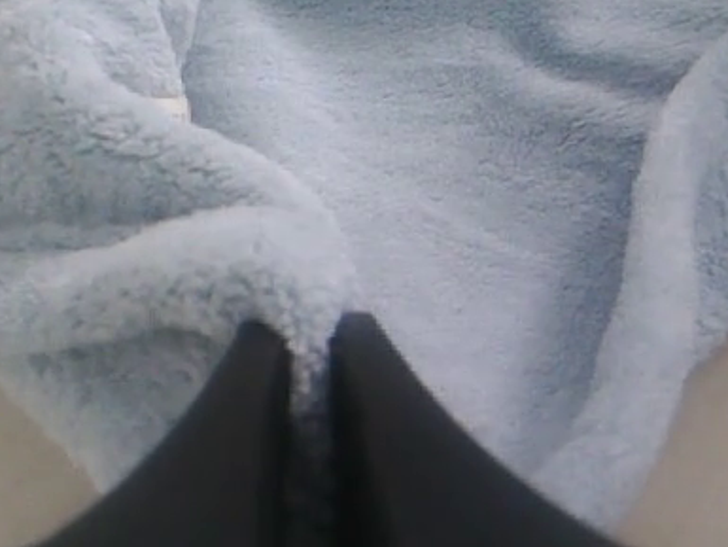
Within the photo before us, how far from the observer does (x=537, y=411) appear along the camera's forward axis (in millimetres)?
211

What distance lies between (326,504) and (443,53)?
15.6cm

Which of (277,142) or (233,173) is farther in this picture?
(277,142)

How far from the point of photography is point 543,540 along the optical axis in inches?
2.75

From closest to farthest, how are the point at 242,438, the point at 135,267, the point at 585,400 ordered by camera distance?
the point at 242,438
the point at 135,267
the point at 585,400

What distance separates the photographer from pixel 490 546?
0.07 metres

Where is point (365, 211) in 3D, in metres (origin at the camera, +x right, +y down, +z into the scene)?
(0.000, -0.015, 0.224)

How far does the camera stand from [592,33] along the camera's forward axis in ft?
0.77

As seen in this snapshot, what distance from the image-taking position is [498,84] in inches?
9.28

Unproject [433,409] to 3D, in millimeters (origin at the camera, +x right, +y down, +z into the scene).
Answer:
(7, 13, 94)

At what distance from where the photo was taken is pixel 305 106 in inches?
9.16

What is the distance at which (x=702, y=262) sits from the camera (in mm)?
222

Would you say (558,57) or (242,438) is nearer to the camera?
(242,438)

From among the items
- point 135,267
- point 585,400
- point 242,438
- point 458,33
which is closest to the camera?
point 242,438

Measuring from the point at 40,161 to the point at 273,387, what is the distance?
0.08 metres

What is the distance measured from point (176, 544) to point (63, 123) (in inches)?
4.02

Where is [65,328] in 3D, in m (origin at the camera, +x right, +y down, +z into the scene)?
(-0.045, 0.008, 0.139)

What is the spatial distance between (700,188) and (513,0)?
0.07 m

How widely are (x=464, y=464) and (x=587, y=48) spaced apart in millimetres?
174

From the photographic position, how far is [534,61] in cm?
23.8

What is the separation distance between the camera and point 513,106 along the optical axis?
233 millimetres

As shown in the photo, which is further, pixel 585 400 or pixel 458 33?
pixel 458 33

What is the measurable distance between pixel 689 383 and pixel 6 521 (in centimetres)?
16.6
